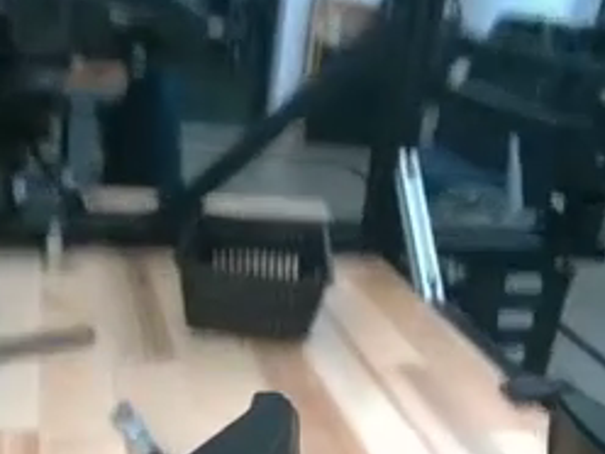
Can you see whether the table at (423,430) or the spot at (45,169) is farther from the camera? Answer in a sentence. In terms of distance to the camera, between the table at (423,430) and the spot at (45,169) the larger belongs to the spot at (45,169).
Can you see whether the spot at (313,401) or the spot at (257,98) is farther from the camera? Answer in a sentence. In terms of distance to the camera, between the spot at (313,401) and the spot at (257,98) the larger belongs to the spot at (257,98).
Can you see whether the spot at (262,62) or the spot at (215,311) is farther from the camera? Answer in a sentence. In terms of distance to the camera, between the spot at (262,62) and the spot at (215,311) the larger belongs to the spot at (262,62).
